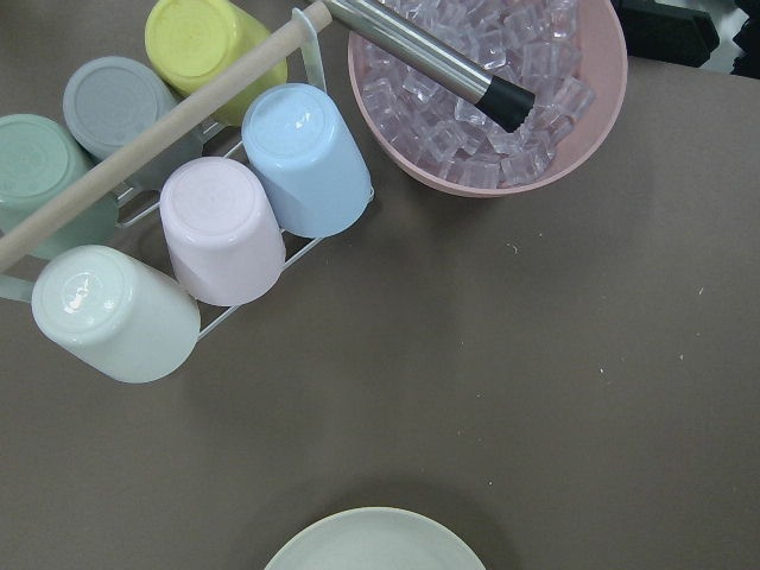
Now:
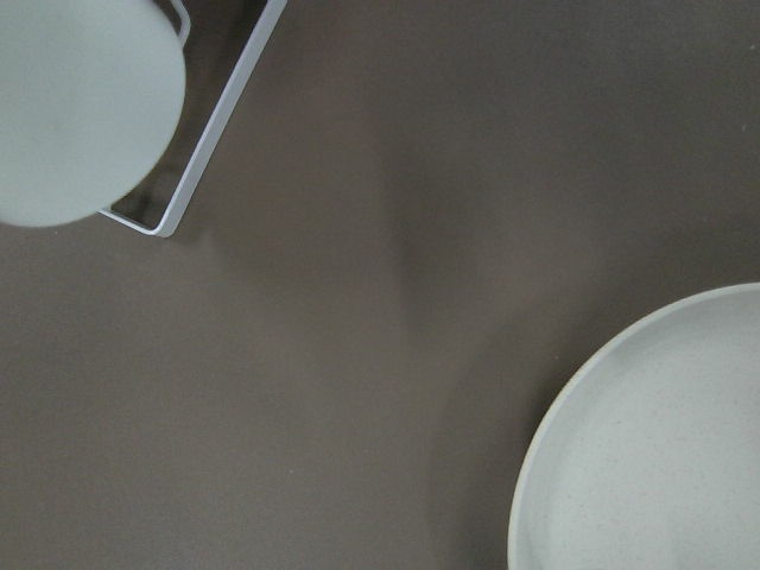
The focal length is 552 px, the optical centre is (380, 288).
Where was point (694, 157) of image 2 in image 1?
[431, 436]
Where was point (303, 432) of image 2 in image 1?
[183, 494]
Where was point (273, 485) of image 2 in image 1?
[156, 515]
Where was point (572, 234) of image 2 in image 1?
[358, 450]
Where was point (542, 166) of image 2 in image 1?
[357, 410]
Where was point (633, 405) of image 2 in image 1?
[350, 549]
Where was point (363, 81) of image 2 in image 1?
[290, 332]
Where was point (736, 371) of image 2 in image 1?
[407, 552]
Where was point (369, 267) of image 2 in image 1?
[253, 424]
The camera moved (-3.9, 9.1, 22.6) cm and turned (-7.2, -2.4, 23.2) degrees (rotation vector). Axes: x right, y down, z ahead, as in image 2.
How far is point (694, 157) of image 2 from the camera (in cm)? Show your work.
Match in image 1: (431, 436)
Lens distortion: small
Without the rotation = (431, 436) rotated by (7.2, 2.4, -23.2) degrees = (492, 330)
Shift in x = 492 - 694 = -202 px
Pixels from centre = 492 - 380 = 112 px
Depth = (focal length * move right - pixels from centre * move ahead) / shift = (552 * (-3.9) - 112 * 22.6) / (-202) = (-2152.8 - 2531.2) / (-202) = -4684 / (-202) = 23.2 cm
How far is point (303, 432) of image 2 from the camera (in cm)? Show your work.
Match in image 1: (183, 494)
Lens distortion: small
Without the rotation = (183, 494) rotated by (7.2, 2.4, -23.2) degrees = (294, 470)
Shift in y = 470 - 432 = 38 px
Pixels from centre = 470 - 288 = 182 px
Depth = (focal length * move down - pixels from centre * move ahead) / shift = (552 * 9.1 - 182 * 22.6) / 38 = (5023.2 - 4113.2) / 38 = 910 / 38 = 23.9 cm
